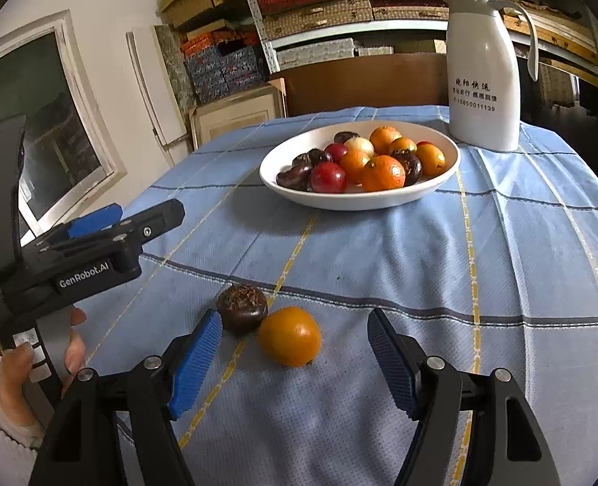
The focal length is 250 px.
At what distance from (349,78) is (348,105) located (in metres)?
0.137

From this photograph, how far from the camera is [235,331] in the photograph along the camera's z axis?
0.570 feet

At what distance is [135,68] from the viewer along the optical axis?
3.131ft

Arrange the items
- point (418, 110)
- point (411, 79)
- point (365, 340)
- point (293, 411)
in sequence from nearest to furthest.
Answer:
point (293, 411), point (365, 340), point (418, 110), point (411, 79)

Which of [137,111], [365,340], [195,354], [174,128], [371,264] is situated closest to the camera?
[195,354]

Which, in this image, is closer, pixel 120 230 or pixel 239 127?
pixel 120 230

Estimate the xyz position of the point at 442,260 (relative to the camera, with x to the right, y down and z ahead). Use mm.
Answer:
(116, 13, 181)

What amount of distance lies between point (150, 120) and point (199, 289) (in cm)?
143.3

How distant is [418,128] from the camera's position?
0.327 meters

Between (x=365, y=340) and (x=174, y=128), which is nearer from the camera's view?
(x=365, y=340)

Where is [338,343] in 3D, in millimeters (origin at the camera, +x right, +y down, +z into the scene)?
(26, 65, 153)

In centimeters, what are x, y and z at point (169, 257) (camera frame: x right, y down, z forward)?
(-15.6, 1.7, 27.7)

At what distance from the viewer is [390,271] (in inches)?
7.40

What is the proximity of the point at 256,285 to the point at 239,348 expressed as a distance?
6.1cm

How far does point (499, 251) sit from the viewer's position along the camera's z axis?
17.0 cm

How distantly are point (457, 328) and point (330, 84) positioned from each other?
121.8 centimetres

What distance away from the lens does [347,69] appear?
96.7 cm

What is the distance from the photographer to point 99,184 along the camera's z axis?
1.030 m

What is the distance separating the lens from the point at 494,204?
0.693 feet

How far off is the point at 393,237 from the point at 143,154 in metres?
1.461

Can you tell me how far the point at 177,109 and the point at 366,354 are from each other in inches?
66.11

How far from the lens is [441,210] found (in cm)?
22.5

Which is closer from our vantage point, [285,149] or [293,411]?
[293,411]
